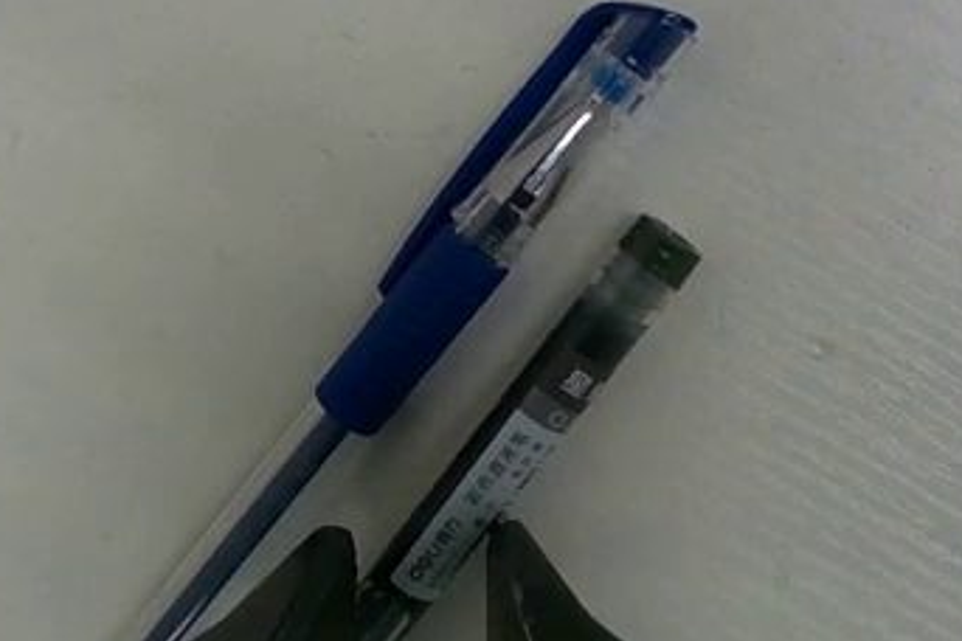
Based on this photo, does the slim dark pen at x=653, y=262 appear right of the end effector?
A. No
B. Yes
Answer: B. Yes
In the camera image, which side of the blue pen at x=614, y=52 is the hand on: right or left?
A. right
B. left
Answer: B. left
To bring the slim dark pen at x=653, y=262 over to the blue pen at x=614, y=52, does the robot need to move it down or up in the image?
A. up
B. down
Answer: A. up
